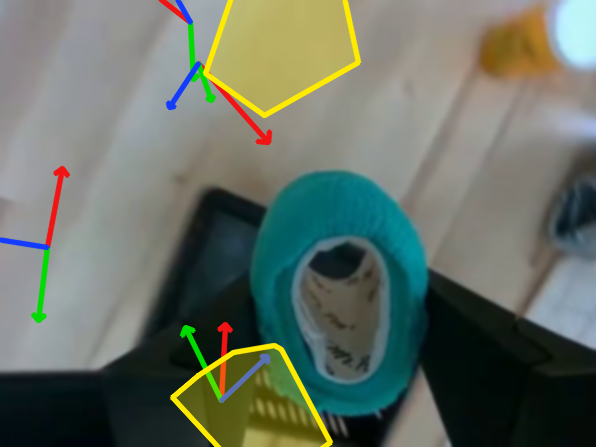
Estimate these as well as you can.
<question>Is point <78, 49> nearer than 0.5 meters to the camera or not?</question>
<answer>yes</answer>
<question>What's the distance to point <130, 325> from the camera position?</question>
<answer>around 0.245 meters</answer>
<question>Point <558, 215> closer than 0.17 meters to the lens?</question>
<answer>no</answer>
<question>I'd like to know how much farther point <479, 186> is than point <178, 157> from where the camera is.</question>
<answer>around 0.050 meters</answer>
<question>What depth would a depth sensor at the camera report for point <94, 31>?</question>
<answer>around 0.216 meters</answer>
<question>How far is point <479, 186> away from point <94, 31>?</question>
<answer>around 0.261 meters</answer>
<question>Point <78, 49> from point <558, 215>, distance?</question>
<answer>around 0.333 meters</answer>
